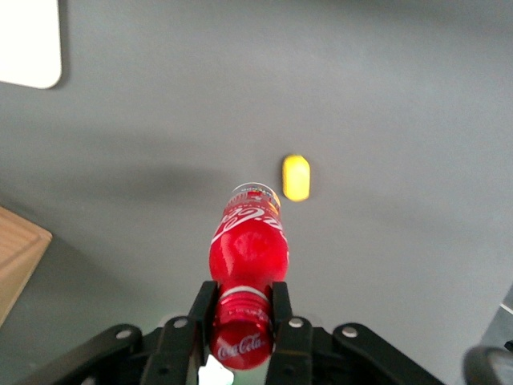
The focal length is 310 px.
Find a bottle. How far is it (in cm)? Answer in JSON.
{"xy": [247, 261], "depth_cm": 15.5}
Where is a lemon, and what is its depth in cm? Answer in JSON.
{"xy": [296, 177], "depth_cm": 52.1}
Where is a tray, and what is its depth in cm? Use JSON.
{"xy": [30, 45], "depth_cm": 46.7}
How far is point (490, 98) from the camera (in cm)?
53.6
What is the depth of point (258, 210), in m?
0.195
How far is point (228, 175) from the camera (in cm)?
56.2
